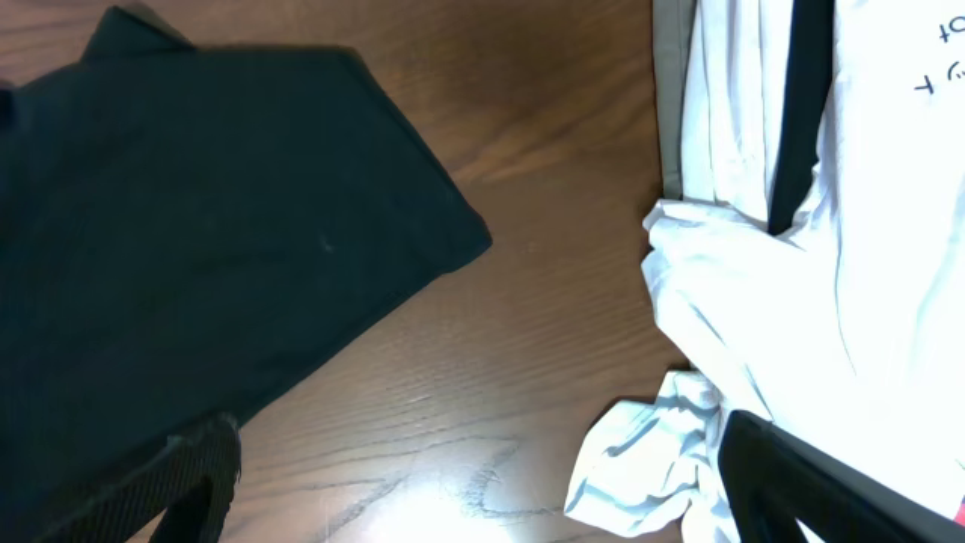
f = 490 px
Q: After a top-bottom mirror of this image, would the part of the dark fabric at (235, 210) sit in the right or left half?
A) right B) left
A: B) left
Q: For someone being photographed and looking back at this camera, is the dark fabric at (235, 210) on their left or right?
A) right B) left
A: A) right
